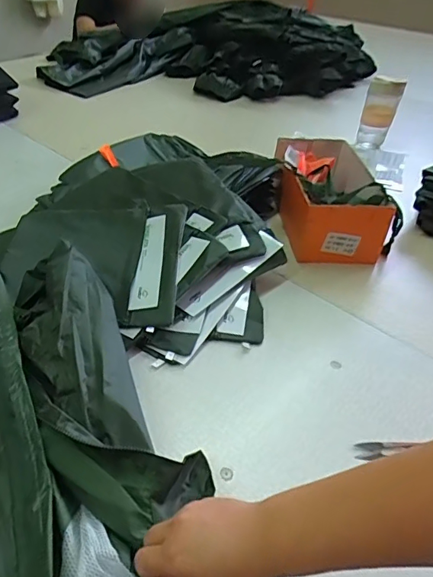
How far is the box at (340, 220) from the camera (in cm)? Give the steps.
Edges: (336, 139), (336, 264)
Physical size ≈ 24.6 cm
Apparent size = 264 - 139 = 125 px
Focal length ≈ 470 px
Distance = focal length × physical size / apparent size = 470 × 24.6 / 125 = 92.5 cm
